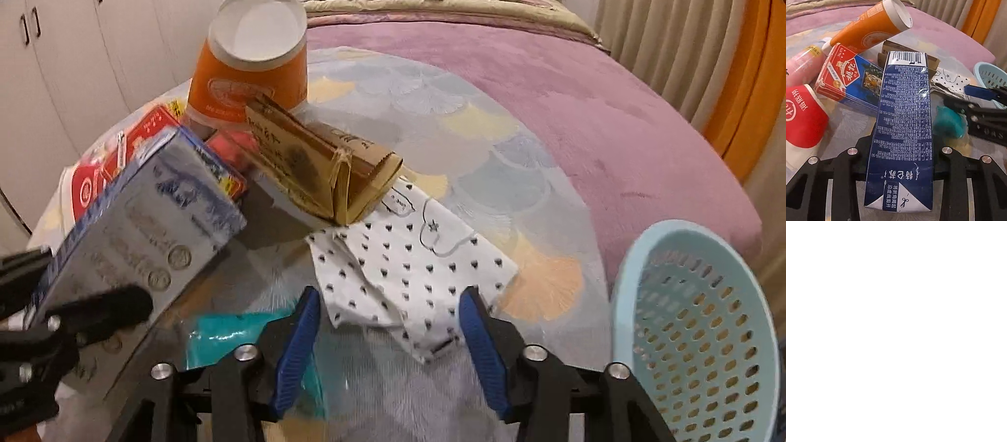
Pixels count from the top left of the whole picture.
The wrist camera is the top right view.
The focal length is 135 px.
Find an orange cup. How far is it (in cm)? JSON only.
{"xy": [874, 28], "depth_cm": 13.9}
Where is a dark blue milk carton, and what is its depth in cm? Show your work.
Position in the image: (906, 109)
Endpoints: (874, 129), (932, 134)
Apparent size = √((932 - 874)² + (134 - 129)²) = 58 px
Real size ≈ 3.8 cm
Depth = focal length × real size / apparent size = 135 × 3.8 / 58 = 8.8 cm
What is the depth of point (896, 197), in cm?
5.5
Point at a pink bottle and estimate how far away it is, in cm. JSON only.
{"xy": [796, 65], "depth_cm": 12.9}
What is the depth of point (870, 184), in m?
0.060
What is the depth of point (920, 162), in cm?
7.0
